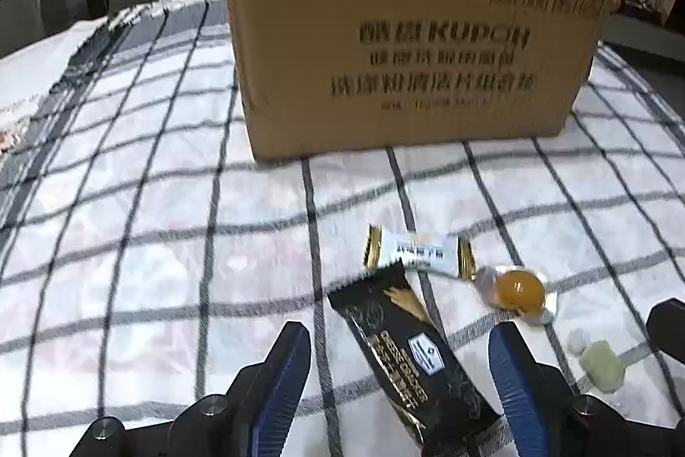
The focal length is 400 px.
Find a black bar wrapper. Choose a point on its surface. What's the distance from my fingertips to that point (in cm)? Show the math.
Where the fingertips would meet: at (399, 332), depth ≈ 13.1 cm
Black bar wrapper: at (411, 360), depth ≈ 16.7 cm
Ahead = object depth - fingertip depth = 16.7 - 13.1 = 3.6 cm
Right of the fingertips ≈ 0.5 cm
Down from the fingertips ≈ 2.3 cm
Total distance = √(ahead² + right² + down²) = √(3.6² + 0.5² + 2.3²) = 4.3 cm
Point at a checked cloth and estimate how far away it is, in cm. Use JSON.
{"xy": [116, 242], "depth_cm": 19.9}
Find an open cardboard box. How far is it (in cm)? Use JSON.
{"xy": [418, 30], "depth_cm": 19.5}
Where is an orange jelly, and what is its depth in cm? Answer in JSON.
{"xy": [516, 290], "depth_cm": 19.1}
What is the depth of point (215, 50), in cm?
35.1
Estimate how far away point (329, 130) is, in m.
0.239
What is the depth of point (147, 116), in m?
0.276
